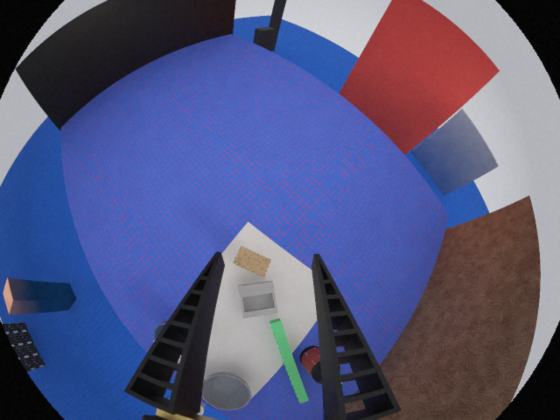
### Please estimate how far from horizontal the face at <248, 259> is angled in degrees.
approx. 0°

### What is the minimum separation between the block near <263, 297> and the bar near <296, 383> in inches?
approx. 0.8 inches

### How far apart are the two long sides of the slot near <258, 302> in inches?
approx. 1.3 inches

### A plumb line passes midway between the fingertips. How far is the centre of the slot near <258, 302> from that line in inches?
approx. 3.1 inches

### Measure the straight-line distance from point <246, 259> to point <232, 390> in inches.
approx. 13.8 inches

